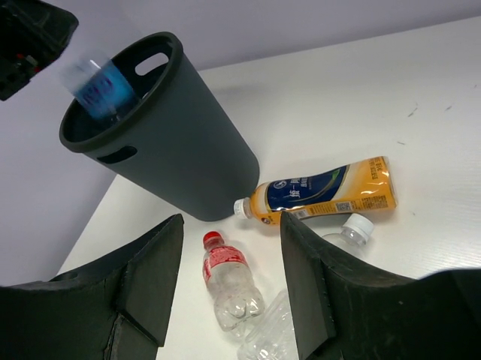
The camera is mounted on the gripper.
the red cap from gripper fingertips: 31 centimeters
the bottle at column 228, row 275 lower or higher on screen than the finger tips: lower
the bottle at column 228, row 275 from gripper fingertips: 24 centimeters
